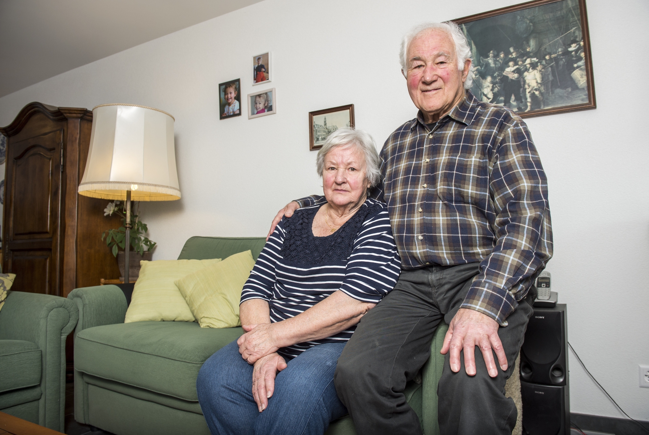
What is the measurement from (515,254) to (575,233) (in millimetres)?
978

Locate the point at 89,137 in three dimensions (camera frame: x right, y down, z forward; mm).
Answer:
(-1671, -572, 2910)

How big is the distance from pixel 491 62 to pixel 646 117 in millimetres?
667

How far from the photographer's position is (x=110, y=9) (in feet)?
9.07

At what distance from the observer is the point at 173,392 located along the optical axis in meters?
1.44

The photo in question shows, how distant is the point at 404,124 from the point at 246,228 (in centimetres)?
146

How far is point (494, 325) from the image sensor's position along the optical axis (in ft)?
3.15

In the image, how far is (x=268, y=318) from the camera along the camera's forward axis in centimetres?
132

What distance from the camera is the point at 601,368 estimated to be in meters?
1.72

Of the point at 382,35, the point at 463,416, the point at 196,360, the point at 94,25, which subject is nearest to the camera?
the point at 463,416

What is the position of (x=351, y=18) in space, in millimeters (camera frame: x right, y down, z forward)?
(153, -1136, 2334)

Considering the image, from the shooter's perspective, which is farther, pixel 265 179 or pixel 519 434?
pixel 265 179

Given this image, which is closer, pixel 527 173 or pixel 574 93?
pixel 527 173

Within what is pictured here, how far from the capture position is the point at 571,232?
1784 millimetres

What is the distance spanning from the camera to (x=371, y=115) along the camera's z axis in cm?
225

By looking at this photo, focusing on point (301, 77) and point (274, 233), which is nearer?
point (274, 233)

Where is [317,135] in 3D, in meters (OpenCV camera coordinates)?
(-0.04, -0.48, 2.41)

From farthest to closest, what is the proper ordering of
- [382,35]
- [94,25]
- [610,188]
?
[94,25] > [382,35] > [610,188]

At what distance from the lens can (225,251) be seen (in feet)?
7.37

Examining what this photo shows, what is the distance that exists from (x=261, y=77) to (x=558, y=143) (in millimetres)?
1743

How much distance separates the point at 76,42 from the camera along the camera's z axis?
127 inches

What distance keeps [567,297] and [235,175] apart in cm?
199

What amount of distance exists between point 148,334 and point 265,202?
1.15 metres
